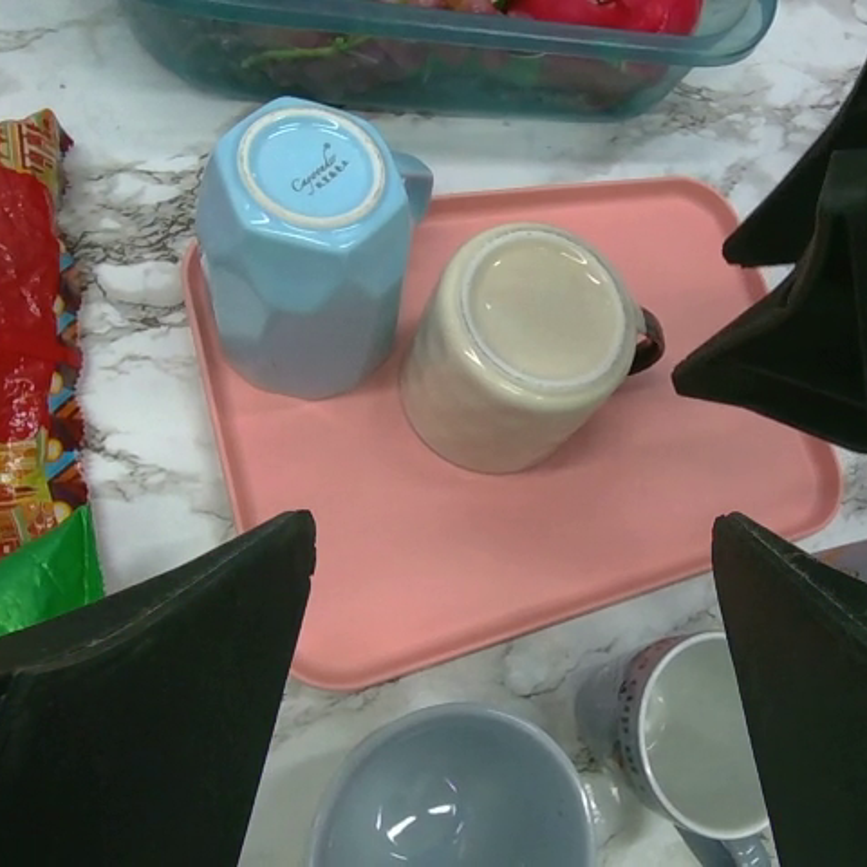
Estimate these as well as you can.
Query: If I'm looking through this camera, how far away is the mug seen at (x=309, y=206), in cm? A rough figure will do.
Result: 23
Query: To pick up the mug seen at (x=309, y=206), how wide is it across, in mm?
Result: 71
